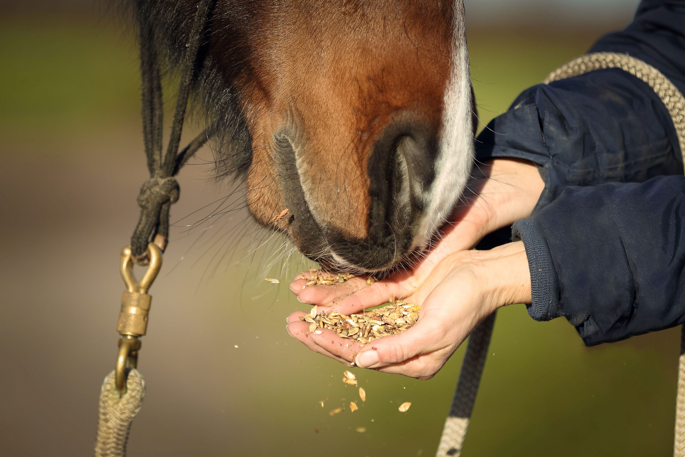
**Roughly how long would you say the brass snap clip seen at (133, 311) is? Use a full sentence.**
Lengthwise, the brass snap clip seen at (133, 311) comes in at around 10.1 cm.

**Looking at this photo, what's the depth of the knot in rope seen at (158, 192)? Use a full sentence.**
Seen from the camera, the knot in rope seen at (158, 192) lies at a depth of 45.0 cm.

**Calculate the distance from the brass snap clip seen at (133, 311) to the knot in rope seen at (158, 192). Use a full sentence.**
The distance of the brass snap clip seen at (133, 311) from the knot in rope seen at (158, 192) is about 8.7 cm.

